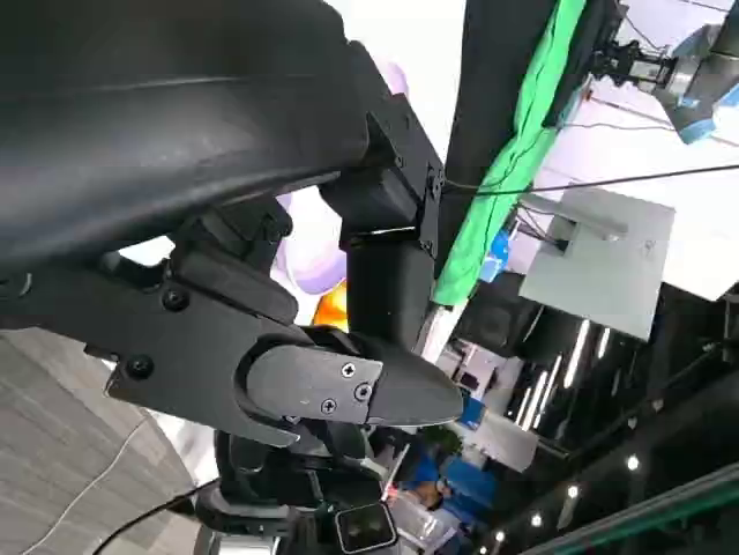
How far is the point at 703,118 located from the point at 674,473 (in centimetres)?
342.4

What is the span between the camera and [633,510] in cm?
318.1

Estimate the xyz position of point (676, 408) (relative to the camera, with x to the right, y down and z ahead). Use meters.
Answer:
(2.221, 0.961, 3.325)

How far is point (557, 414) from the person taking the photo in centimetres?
550.6

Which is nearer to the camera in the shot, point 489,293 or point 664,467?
point 489,293

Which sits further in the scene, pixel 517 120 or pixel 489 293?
pixel 489 293

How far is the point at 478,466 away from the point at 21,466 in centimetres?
536.8

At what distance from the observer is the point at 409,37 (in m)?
0.416

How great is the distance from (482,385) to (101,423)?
16.759 ft

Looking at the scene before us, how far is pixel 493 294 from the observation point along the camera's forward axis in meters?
2.130

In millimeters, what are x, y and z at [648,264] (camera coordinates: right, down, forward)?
(791, -44, 1309)

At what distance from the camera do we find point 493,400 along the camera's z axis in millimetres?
5780

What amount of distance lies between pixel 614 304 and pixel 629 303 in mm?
41

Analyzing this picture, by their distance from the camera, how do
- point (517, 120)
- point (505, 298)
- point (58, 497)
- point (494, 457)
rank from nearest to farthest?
1. point (517, 120)
2. point (58, 497)
3. point (505, 298)
4. point (494, 457)

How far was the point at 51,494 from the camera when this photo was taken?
4.043 feet

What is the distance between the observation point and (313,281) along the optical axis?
40.1 centimetres

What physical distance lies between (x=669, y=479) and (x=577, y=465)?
1.272 meters

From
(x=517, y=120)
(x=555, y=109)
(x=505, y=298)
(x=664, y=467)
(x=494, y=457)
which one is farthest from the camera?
(x=494, y=457)

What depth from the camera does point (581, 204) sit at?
1442 mm

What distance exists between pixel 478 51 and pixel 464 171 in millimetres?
197

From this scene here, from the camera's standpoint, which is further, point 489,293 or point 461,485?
point 461,485

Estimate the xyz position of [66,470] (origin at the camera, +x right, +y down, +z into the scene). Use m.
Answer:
(-0.856, 0.530, 1.245)

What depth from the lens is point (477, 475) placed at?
18.277ft
